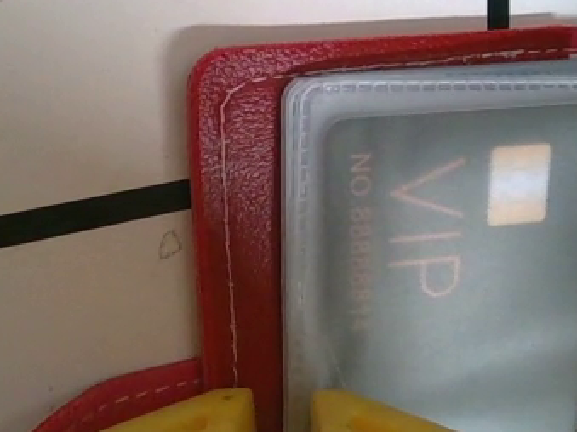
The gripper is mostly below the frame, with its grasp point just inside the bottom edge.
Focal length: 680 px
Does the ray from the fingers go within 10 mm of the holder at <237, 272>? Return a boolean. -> False
